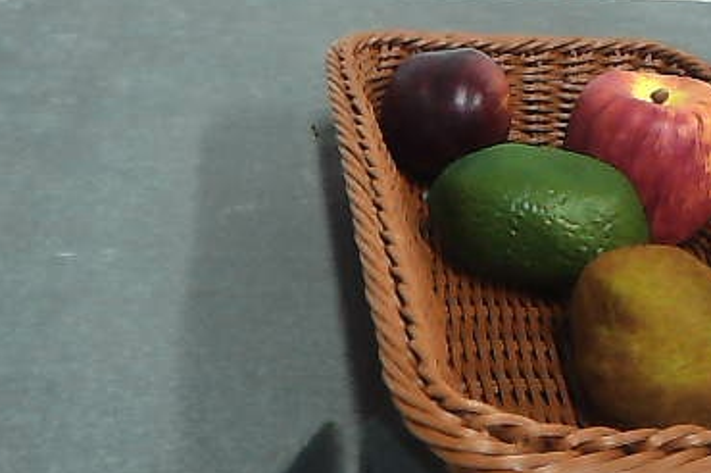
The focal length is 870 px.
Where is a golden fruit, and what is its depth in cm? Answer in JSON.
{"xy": [665, 337], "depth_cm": 27.0}
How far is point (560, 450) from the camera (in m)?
0.218
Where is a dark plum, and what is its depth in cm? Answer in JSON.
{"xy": [444, 106], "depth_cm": 39.2}
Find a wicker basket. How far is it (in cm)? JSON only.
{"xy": [627, 452], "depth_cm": 22.3}
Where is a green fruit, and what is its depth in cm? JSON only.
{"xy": [535, 214], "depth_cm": 32.4}
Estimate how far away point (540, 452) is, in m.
0.215
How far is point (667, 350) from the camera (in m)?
0.269
